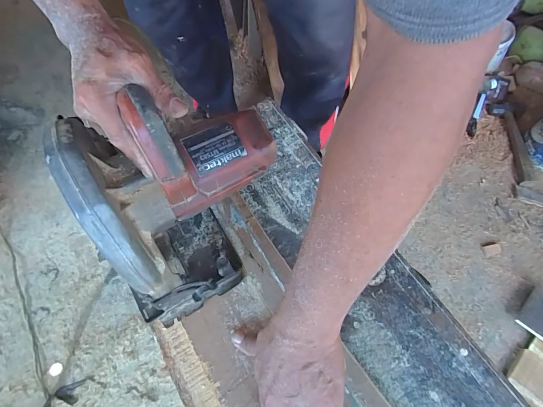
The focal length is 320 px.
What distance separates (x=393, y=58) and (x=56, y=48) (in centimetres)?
178.9

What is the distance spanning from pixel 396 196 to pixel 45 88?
1473 millimetres

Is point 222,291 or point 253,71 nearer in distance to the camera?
point 222,291

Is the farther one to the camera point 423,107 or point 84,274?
point 84,274

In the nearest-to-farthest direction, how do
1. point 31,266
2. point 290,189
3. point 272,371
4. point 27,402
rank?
point 272,371, point 290,189, point 27,402, point 31,266

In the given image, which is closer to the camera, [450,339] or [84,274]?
[450,339]

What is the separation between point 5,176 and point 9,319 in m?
0.45

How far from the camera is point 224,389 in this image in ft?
1.19

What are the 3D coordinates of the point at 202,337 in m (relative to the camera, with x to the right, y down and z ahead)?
(-0.080, 0.158, 0.384)

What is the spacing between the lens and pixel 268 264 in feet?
1.35

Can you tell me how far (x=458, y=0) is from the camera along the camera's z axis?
131 mm

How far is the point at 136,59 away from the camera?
296mm

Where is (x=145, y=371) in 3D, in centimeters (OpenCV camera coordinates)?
(-31.0, 41.7, 81.5)

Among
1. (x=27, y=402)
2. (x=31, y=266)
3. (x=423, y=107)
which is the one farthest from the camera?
(x=31, y=266)

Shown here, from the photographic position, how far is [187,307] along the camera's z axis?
0.39 m

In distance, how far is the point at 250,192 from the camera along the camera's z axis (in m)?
0.49

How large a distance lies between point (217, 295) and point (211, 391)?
104mm

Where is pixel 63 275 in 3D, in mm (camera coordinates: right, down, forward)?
(-576, 202, 923)

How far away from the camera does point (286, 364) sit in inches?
11.36

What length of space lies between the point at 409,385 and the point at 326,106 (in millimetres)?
562

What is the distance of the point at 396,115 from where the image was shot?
163mm

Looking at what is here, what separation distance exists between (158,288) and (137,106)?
194 millimetres

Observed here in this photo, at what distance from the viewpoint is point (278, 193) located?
1.616ft
